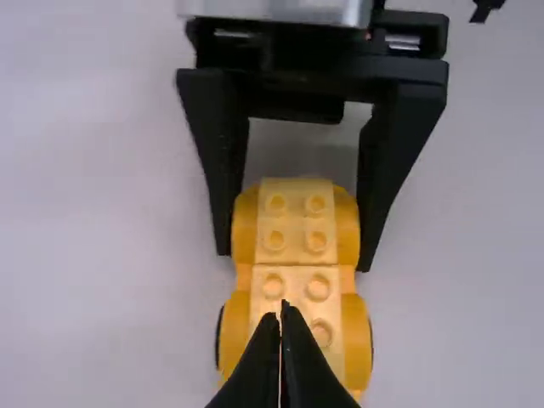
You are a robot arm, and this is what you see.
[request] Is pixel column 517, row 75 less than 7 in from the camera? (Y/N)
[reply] N
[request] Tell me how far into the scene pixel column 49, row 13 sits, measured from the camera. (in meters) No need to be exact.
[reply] I'd say 0.28 m.
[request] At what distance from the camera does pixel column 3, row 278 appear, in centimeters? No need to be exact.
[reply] Around 17 cm.
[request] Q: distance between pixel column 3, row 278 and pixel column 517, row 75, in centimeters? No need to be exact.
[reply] Approximately 34 cm.
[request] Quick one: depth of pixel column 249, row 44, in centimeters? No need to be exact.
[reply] Somewhere near 13 cm.
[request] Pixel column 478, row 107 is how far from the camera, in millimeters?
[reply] It's 218 mm away.
